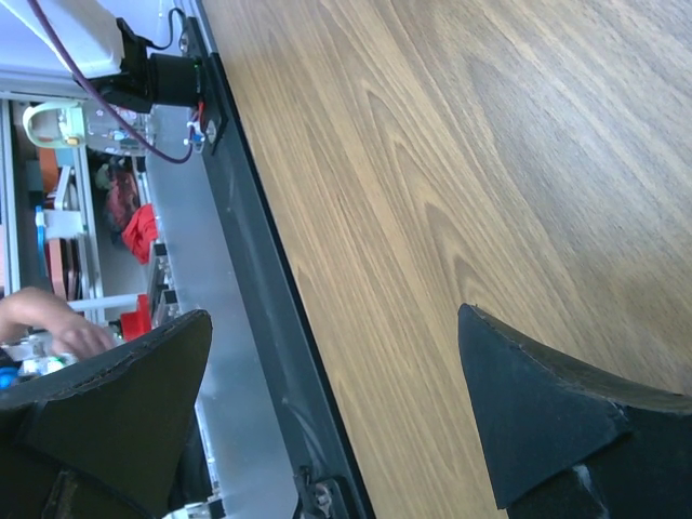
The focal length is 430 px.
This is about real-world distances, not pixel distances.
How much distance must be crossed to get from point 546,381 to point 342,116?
25.8cm

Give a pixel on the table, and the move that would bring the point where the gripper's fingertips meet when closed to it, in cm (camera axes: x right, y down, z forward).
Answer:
[333, 311], offset (-0.7, 2.1, 19.8)

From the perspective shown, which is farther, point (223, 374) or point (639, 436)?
point (223, 374)

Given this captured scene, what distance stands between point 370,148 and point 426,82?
0.061 metres

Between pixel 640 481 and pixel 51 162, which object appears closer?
pixel 640 481

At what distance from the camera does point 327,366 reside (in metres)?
0.367

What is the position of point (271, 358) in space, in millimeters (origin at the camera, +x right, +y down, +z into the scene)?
(-83, 104, 466)

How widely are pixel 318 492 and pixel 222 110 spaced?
431mm

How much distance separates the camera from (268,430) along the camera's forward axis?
0.503 m

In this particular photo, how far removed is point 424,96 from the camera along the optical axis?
23.4cm

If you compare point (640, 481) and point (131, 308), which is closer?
point (640, 481)

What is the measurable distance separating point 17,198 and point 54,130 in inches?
69.80

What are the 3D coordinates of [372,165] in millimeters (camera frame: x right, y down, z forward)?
(16, -63, 281)

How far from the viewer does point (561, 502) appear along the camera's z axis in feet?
0.257

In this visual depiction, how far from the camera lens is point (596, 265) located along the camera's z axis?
0.543ft

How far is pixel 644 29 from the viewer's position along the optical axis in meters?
0.143

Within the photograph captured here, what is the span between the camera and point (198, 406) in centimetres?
82.7

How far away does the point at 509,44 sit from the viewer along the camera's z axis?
0.186 m
